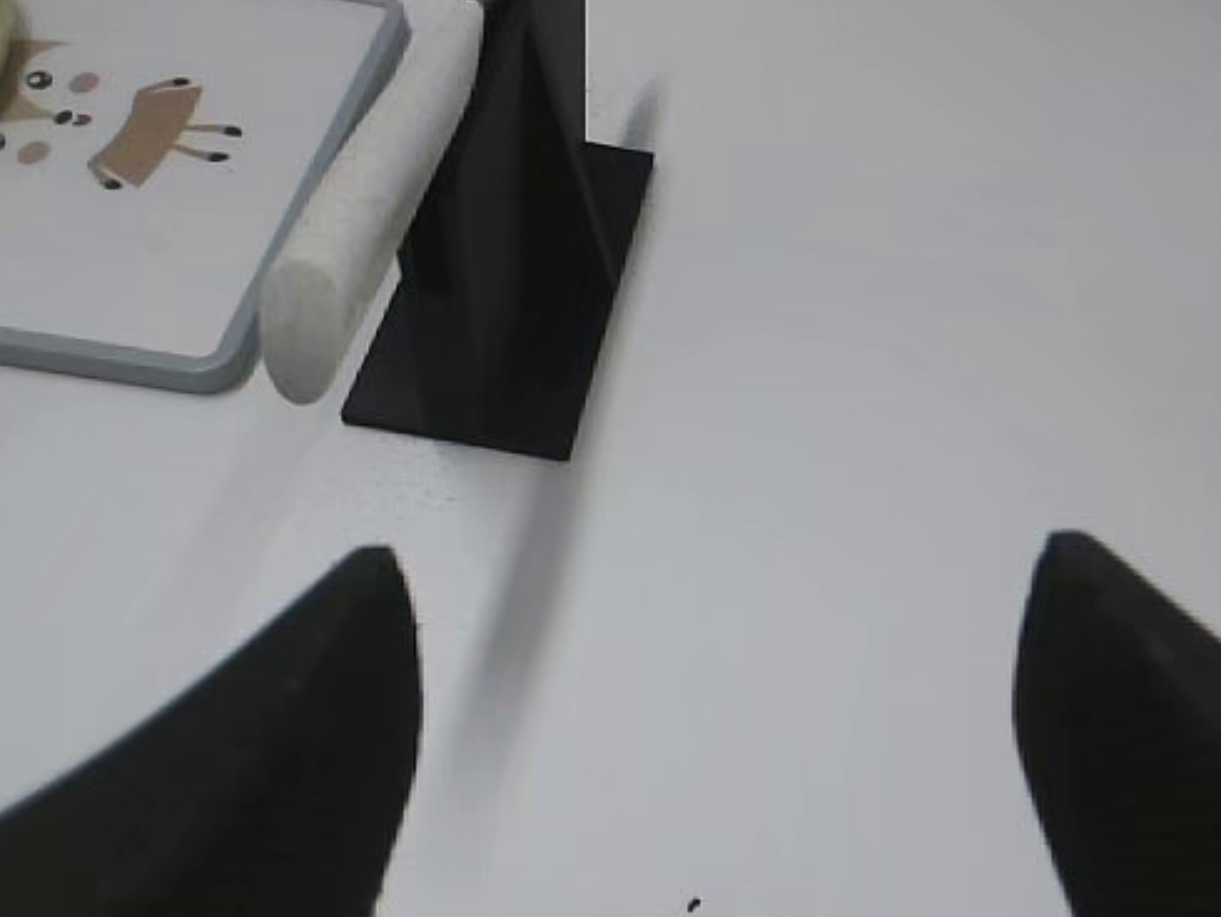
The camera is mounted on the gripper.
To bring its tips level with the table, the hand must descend 233 mm.
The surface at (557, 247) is 23 mm above the table.
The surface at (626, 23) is 0 mm above the table.
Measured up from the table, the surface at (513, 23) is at 121 mm.
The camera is 344 mm above the table.
